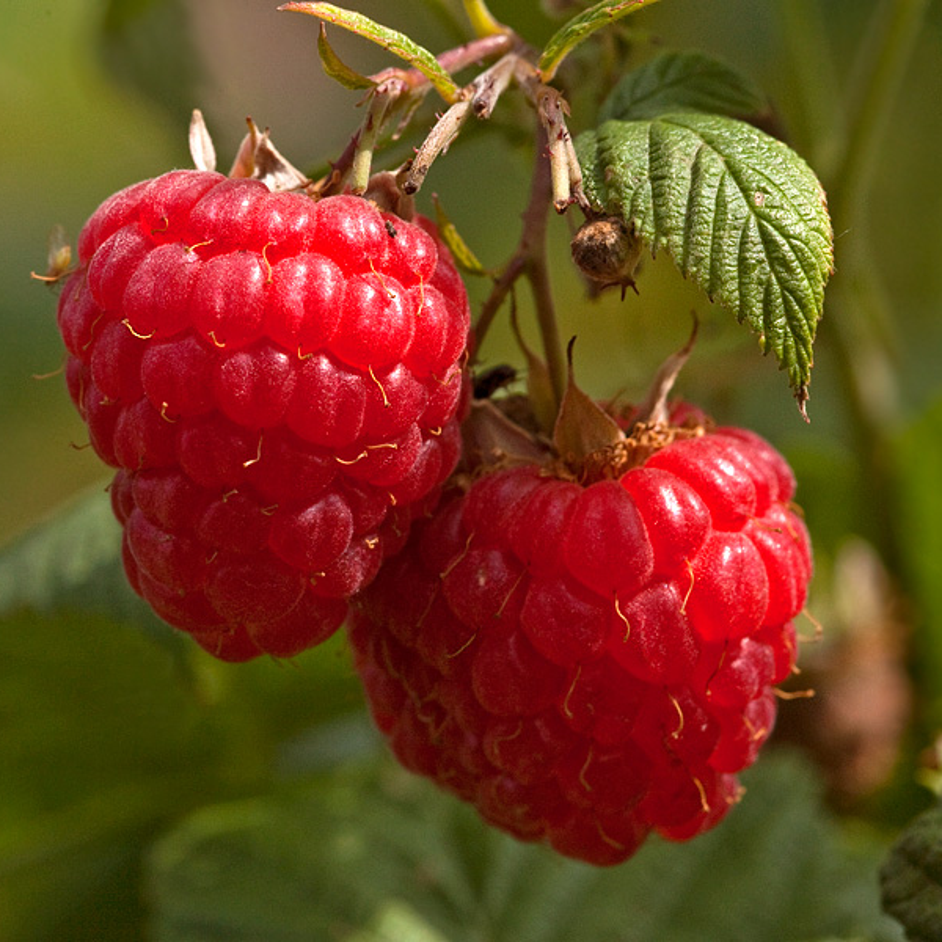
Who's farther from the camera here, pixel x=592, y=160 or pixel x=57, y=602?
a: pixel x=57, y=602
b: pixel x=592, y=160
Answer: a
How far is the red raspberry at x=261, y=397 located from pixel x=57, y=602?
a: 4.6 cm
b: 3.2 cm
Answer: b
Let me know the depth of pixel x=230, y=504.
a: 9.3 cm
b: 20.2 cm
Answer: a
